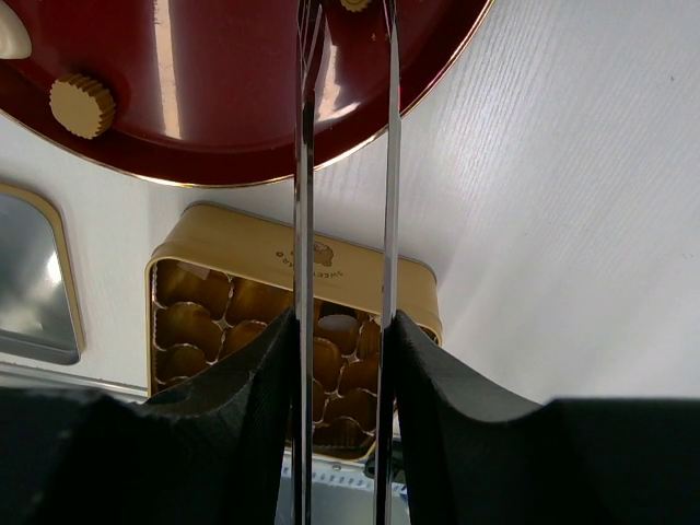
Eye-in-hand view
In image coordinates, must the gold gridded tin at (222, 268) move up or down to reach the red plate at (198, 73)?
Up

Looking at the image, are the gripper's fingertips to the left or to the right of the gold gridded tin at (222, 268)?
Right

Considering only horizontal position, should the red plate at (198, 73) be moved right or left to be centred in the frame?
Right

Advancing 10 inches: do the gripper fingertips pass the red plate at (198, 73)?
Yep

